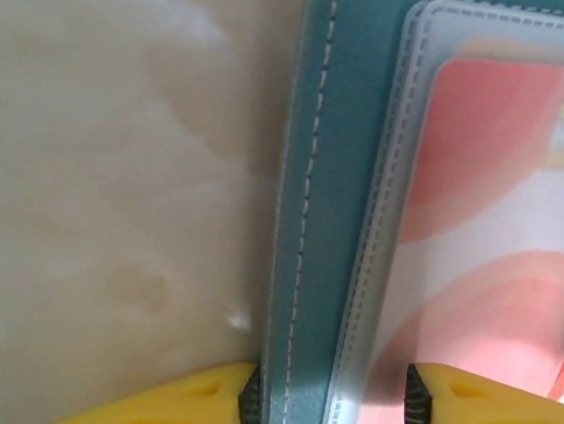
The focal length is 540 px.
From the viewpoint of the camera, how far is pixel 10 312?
7.5 cm

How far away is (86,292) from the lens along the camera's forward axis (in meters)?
0.08

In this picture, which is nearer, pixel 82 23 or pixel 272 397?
pixel 82 23

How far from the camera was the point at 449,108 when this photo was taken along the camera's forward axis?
0.229 ft

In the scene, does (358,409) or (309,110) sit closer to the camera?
(309,110)

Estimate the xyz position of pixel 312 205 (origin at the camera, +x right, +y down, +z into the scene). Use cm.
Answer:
(0.4, -0.1, 7.5)

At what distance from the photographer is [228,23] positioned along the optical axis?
0.07 metres

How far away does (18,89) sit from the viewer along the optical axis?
64 mm

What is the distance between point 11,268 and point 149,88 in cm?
2.9

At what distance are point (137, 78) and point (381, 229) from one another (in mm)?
39

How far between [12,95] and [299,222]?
1.51 inches

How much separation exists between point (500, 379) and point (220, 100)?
76 millimetres

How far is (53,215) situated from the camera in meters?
0.07

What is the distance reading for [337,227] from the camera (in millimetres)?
77

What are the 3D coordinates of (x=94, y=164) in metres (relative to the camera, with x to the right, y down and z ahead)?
(-0.024, -0.006, 0.070)

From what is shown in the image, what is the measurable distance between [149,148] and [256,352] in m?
0.04

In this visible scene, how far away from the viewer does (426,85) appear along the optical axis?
6.9 cm

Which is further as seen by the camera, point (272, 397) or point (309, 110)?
point (272, 397)

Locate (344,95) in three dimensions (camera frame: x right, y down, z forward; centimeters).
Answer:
(0.8, -1.5, 6.9)

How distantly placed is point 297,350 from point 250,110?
3.8 centimetres

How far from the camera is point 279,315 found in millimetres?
82
